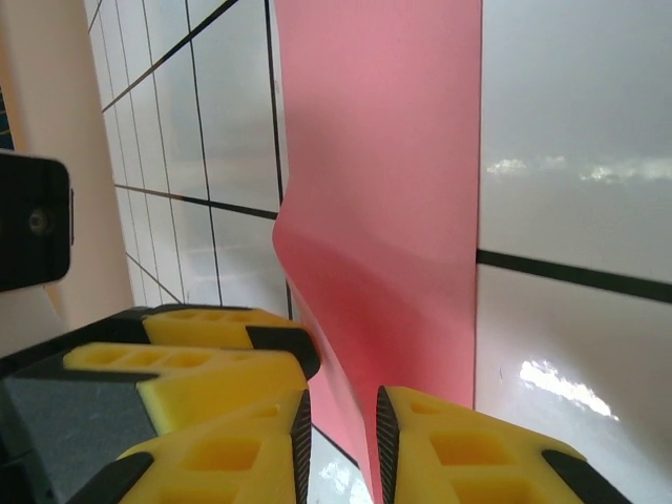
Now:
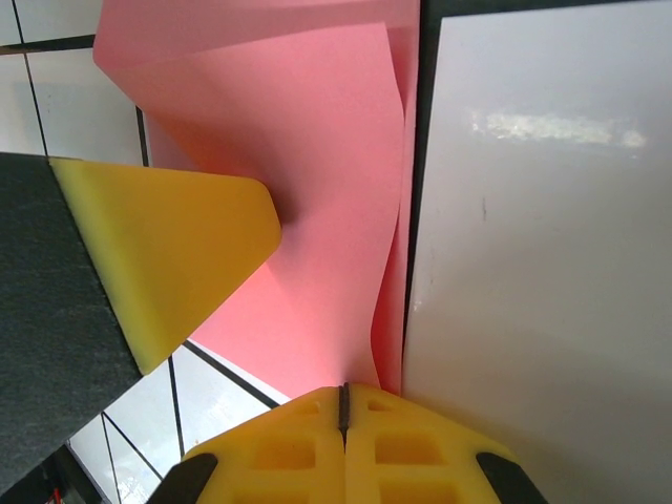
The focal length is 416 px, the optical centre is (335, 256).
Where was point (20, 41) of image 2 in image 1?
[207, 199]
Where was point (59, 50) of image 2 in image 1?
[232, 211]
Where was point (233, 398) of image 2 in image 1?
[342, 467]
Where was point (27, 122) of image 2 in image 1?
[204, 247]
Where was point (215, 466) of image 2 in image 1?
on the gripper
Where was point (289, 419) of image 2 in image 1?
on the gripper
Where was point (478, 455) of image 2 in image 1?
on the gripper
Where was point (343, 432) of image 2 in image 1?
on the gripper
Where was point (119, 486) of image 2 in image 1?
out of view
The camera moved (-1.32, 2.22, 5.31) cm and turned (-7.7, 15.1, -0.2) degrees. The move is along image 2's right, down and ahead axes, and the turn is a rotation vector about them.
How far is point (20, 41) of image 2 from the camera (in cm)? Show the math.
Match in image 1: (207, 199)
Lens distortion: small
Without the rotation = (207, 199) rotated by (7.7, -15.1, 0.2) degrees = (67, 128)
Parallax in y = 128 − 41 = 87 px
Pixels from centre = 128 − 256 = -128 px
Depth = (focal length × move down − pixels from centre × move ahead) / parallax = (416 × 2.22 − (-128) × 5.31) / 87 = (923.52 − (-679.68)) / 87 = 1603.2 / 87 = 18.4 cm
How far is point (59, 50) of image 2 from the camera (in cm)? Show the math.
Match in image 1: (232, 211)
Lens distortion: small
Without the rotation = (232, 211) rotated by (7.7, -15.1, 0.2) degrees = (100, 144)
Parallax in y = 144 − 50 = 94 px
Pixels from centre = 144 − 256 = -112 px
Depth = (focal length × move down − pixels from centre × move ahead) / parallax = (416 × 2.22 − (-112) × 5.31) / 94 = (923.52 − (-594.72)) / 94 = 1518.24 / 94 = 16.2 cm
